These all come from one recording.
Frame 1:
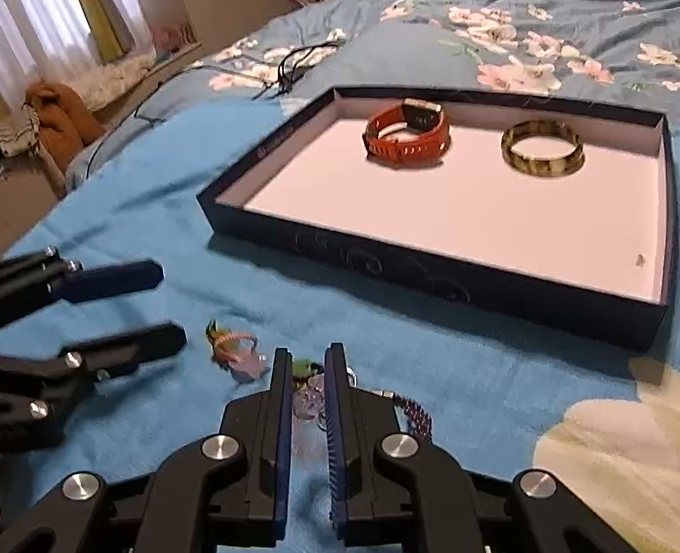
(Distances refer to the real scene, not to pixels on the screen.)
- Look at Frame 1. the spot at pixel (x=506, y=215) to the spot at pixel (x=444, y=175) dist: 61 millimetres
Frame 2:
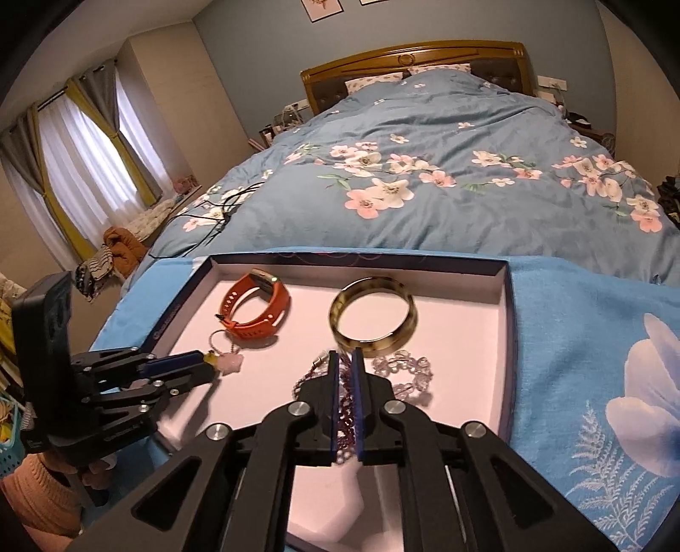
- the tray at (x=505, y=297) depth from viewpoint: 142 millimetres
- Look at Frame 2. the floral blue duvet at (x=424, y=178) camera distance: 507 millimetres
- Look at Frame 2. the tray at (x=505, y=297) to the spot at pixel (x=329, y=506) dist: 162 millimetres
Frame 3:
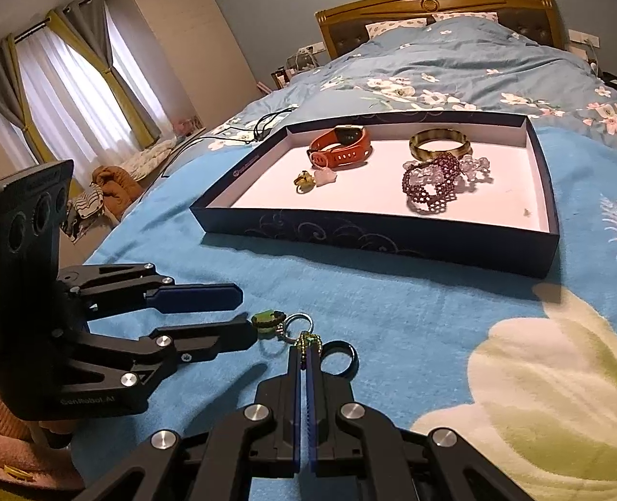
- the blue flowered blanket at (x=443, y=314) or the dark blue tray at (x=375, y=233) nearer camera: the blue flowered blanket
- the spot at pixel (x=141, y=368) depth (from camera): 107 millimetres
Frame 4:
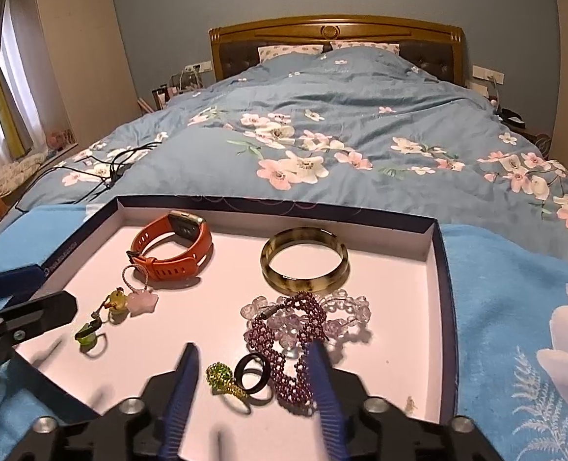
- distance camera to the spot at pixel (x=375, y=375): 141 millimetres
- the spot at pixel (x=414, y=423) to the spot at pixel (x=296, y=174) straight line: 484 millimetres
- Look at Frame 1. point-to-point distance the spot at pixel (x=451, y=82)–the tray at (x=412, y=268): 421 millimetres
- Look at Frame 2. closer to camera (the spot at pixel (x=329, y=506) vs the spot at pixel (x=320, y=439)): the spot at pixel (x=320, y=439)
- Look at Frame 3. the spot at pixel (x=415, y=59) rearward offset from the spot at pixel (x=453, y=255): 700 millimetres
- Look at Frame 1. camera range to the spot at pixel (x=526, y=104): 306 millimetres
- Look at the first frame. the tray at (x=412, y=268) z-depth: 226 millimetres
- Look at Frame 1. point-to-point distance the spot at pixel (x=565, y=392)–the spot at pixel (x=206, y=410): 170 millimetres
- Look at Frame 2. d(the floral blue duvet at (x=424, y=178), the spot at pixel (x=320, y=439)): 559 millimetres
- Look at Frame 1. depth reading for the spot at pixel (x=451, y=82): 544 millimetres
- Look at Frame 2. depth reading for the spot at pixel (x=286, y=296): 217 millimetres
